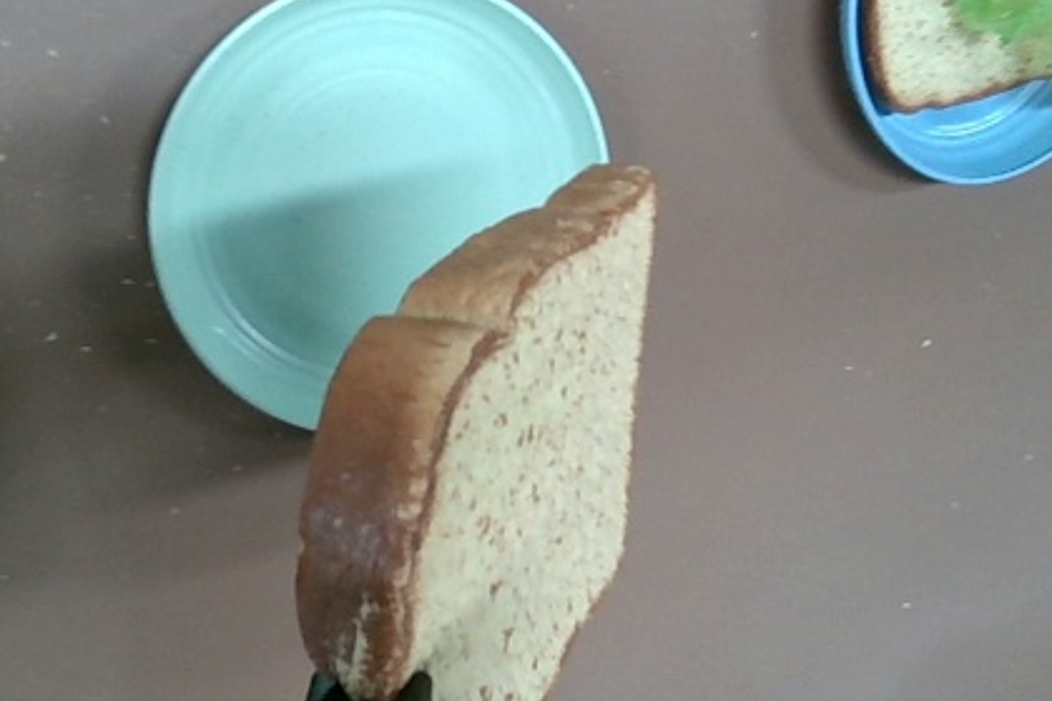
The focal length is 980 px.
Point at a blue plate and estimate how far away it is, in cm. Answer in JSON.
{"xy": [385, 109], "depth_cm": 40.7}
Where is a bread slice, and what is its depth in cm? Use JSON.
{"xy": [932, 59], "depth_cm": 46.5}
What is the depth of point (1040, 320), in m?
0.59
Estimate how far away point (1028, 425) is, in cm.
61.6
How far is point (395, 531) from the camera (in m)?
0.13
